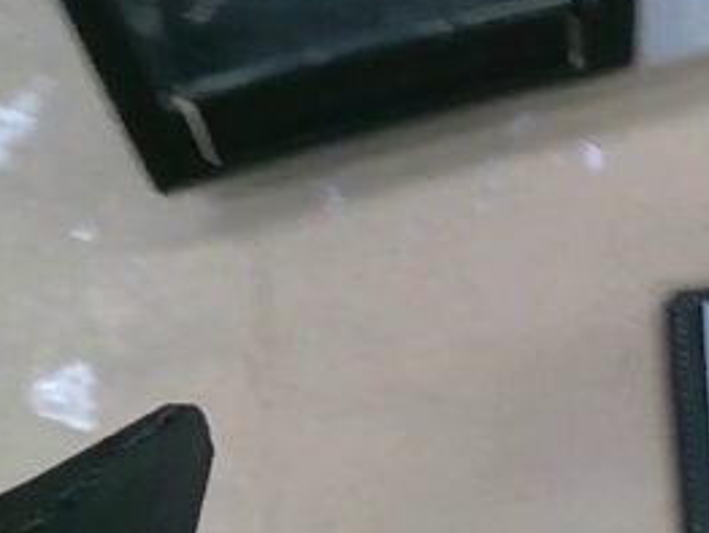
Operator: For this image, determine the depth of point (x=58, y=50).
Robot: I'd estimate 29 cm.
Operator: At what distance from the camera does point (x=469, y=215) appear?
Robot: I'd estimate 28 cm.
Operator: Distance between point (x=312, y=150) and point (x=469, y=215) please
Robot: Approximately 5 cm.
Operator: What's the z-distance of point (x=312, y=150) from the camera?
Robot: About 26 cm from the camera.
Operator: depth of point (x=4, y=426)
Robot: Looks like 28 cm.
